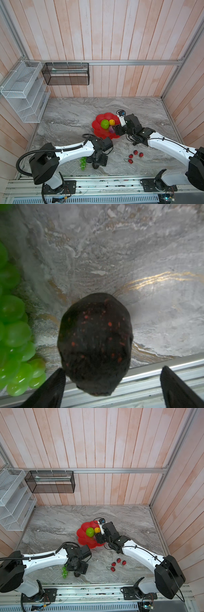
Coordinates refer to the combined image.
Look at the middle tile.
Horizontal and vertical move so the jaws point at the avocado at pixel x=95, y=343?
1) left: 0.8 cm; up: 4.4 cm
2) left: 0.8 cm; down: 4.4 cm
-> 1
